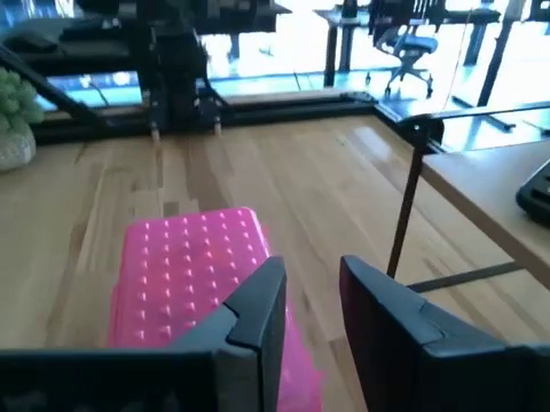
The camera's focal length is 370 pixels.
<question>Identify whichever of pixel (x=131, y=345) and pixel (x=290, y=180) lies farther from the camera.
A) pixel (x=290, y=180)
B) pixel (x=131, y=345)</question>
<answer>A</answer>
<question>camera to pixel (x=209, y=123) distance pls
A) 655 mm
B) 316 mm
C) 455 mm
D) 220 mm</question>
<answer>A</answer>
<question>If I'm looking through this camera, how far away is pixel (x=29, y=322)?
A) 3388 mm
B) 325 mm
C) 710 mm
D) 1551 mm</question>
<answer>B</answer>
<question>Range to pixel (x=171, y=191)?
A) 354 mm
B) 250 mm
C) 502 mm
D) 176 mm</question>
<answer>C</answer>
<question>What distance separates pixel (x=99, y=325) from the camera?
A) 193 mm
B) 536 mm
C) 893 mm
D) 321 mm</question>
<answer>D</answer>
